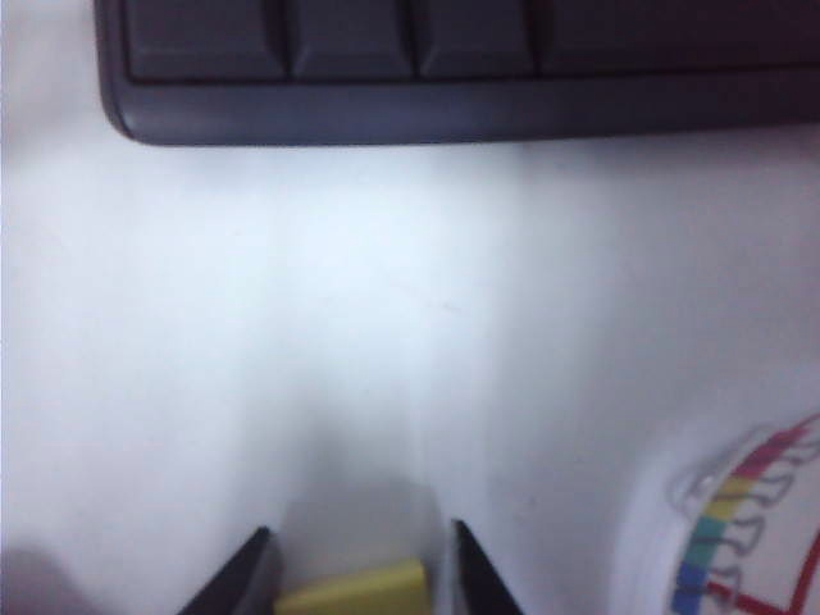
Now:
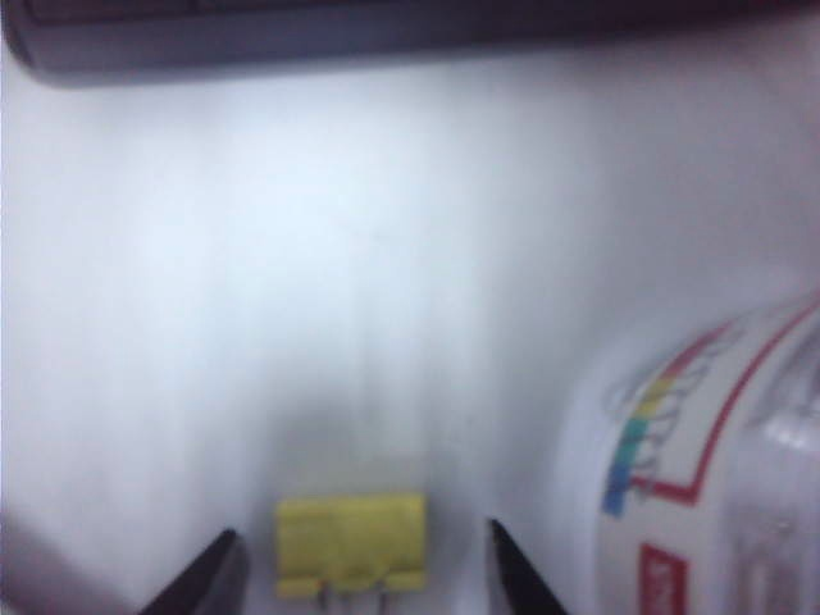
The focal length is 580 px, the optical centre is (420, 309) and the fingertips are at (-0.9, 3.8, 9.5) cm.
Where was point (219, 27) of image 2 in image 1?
[309, 99]
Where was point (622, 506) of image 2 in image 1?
[696, 612]
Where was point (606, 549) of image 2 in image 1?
out of view
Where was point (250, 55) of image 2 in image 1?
[335, 129]
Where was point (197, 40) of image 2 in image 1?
[286, 110]
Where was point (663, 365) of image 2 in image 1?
[733, 462]
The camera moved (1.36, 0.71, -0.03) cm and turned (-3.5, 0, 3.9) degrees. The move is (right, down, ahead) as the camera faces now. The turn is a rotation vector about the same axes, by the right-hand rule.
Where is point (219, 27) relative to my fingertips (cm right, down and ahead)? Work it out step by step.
Match in image 1: (309, 99)
Lens distortion: small
Without the rotation = (309, 99) rotated by (3.5, 0, -3.9) degrees = (291, 66)
Disparity in x = 291 - 219 = 72 px
Pixels from centre = 291 - 420 = -129 px
Depth = (focal length * move right - pixels from centre * move ahead) / disparity = (580 * 1.36 - (-129) * (-0.03)) / 72 = (788.8 - 3.87) / 72 = 784.93 / 72 = 10.9 cm
Right of the camera = (x - centre x) * depth / focal length = (219 - 420) * 10.9 / 580 = -3.8 cm
Down from the camera = (y - centre y) * depth / focal length = (27 - 309) * 10.9 / 580 = -5.3 cm
Offset = (right, down, depth) - fingertips = (-3.8, -5.3, 10.9) - (-0.9, 3.8, 9.5) = (-2.9, -9.1, 1.4) cm
Between the fingers? no
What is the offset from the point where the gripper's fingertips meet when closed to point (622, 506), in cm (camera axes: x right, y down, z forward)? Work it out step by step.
Match in image 1: (696, 612)
Lens distortion: small
Without the rotation = (696, 612) rotated by (3.5, 0, -3.9) degrees = (706, 550)
Disparity in x = 706 - 622 = 84 px
Pixels from centre = 706 - 420 = 286 px
Depth = (focal length * move right - pixels from centre * move ahead) / disparity = (580 * 1.36 - 286 * (-0.03)) / 84 = (788.8 - (-8.58)) / 84 = 797.38 / 84 = 9.5 cm
Right of the camera = (x - centre x) * depth / focal length = (622 - 420) * 9.5 / 580 = 3.3 cm
Down from the camera = (y - centre y) * depth / focal length = (506 - 309) * 9.5 / 580 = 3.2 cm
Offset = (right, down, depth) - fingertips = (3.3, 3.2, 9.5) - (-0.9, 3.8, 9.5) = (4.2, -0.6, 0.0) cm
Between the fingers? maybe
